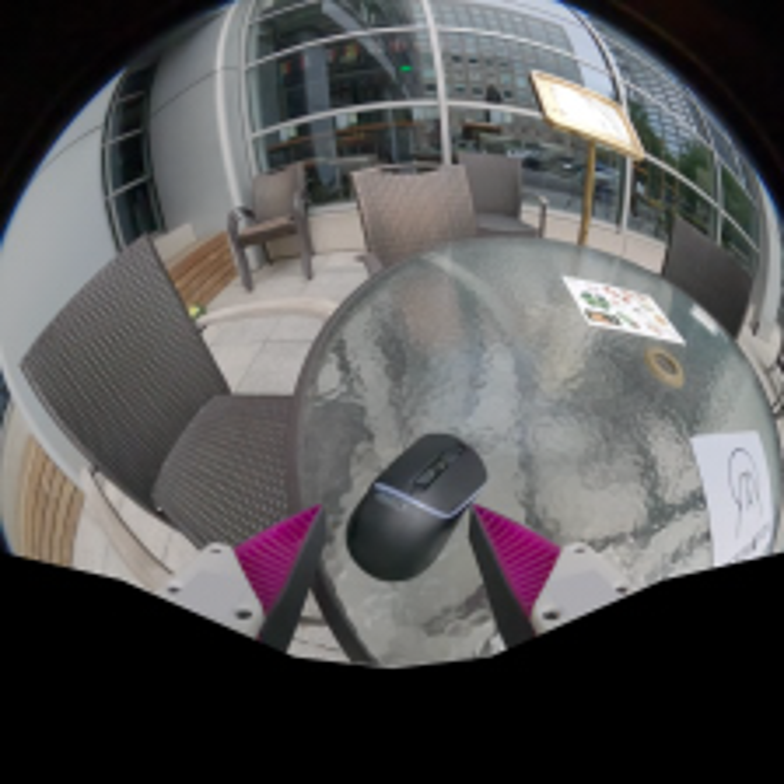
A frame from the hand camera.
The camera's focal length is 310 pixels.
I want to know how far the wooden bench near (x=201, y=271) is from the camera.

212.5 cm

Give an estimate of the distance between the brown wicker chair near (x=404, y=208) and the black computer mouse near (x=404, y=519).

117.2 cm

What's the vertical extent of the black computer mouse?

4.1 cm

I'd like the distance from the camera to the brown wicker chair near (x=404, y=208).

104.0 cm

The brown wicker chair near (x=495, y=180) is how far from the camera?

181.0 cm

